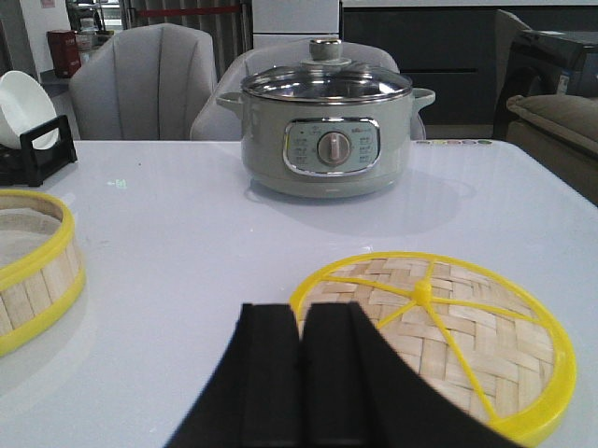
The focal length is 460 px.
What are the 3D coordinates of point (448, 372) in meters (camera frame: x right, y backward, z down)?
(0.101, -0.306, 0.105)

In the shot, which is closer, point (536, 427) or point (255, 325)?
point (255, 325)

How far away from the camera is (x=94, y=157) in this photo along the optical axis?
80.3 cm

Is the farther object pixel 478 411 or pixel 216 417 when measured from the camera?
pixel 478 411

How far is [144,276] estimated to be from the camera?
1.521 ft

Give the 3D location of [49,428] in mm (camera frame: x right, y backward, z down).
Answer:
(-160, -303, 141)

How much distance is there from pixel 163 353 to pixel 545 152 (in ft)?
4.65

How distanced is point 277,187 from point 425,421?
548 mm

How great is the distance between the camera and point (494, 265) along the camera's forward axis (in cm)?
48.1

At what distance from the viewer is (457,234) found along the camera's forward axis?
0.54 metres

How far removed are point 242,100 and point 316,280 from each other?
310 mm

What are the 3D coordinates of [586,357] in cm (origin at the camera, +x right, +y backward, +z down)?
(22.7, -36.2, 11.2)

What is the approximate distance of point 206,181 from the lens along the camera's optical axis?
696 millimetres

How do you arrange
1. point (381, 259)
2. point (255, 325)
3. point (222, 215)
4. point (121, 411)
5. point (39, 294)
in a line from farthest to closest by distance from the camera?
point (222, 215) → point (381, 259) → point (39, 294) → point (121, 411) → point (255, 325)

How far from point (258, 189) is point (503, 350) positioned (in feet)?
1.37

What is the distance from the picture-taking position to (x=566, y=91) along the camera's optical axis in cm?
164.8

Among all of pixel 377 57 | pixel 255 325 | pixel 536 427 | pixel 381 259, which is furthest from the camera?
pixel 377 57

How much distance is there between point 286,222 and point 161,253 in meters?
0.15

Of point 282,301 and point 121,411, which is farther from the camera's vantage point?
point 282,301

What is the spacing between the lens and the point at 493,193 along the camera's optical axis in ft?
2.14

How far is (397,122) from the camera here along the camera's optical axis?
23.29 inches

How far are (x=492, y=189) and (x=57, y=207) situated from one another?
1.838 feet

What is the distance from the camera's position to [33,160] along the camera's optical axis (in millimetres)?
669
